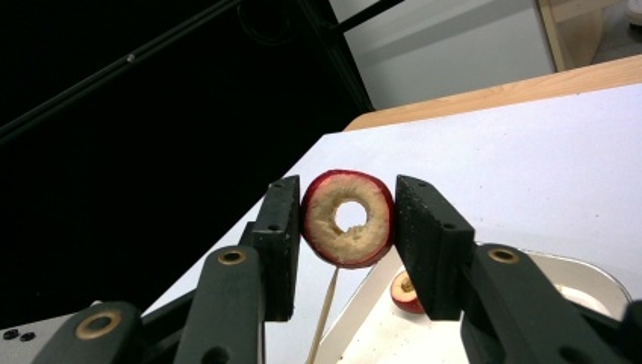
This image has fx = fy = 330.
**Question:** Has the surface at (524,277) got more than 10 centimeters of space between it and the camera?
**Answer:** No

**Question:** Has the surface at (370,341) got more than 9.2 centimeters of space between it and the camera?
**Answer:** Yes

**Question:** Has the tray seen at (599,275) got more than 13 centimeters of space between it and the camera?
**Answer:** Yes

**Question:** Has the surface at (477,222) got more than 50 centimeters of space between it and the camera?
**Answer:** No

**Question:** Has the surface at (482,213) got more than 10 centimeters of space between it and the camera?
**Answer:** Yes

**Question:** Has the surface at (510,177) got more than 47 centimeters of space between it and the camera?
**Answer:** No

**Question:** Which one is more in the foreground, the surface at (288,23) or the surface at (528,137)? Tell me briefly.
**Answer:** The surface at (528,137) is nearer the lens.

